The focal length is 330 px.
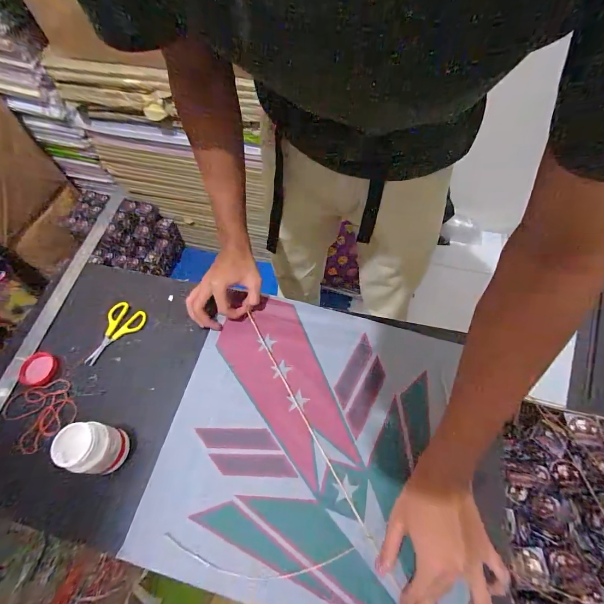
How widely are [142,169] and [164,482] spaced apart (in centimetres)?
121.1

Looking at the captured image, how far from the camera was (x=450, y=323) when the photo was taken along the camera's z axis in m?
0.782

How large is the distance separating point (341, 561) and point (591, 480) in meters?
0.569

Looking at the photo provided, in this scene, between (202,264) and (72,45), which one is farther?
(202,264)

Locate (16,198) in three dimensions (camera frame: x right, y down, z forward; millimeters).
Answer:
(-988, -358, 1132)

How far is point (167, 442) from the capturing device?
456 millimetres

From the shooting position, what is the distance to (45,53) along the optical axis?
0.902m

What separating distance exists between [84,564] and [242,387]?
1.809 feet

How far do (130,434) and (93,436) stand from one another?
2.71 inches

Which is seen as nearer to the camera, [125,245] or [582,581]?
[582,581]

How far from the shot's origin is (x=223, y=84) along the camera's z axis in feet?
1.419

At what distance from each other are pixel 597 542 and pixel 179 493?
74.9cm

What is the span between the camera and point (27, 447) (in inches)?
18.07

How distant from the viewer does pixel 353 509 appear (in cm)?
41.5

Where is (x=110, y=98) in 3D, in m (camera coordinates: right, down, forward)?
(-0.532, -0.567, 0.911)

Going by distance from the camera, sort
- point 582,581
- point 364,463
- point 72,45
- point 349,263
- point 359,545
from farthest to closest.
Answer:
point 349,263 → point 72,45 → point 582,581 → point 364,463 → point 359,545

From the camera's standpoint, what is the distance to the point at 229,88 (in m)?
0.440

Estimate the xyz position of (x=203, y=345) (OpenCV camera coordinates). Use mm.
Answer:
(-159, 70, 530)

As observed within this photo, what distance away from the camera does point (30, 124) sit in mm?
1161

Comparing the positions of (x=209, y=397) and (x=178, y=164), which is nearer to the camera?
(x=209, y=397)

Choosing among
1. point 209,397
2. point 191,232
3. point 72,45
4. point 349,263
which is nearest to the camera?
point 209,397

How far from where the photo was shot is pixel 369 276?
688 millimetres

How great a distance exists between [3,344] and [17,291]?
0.179 m
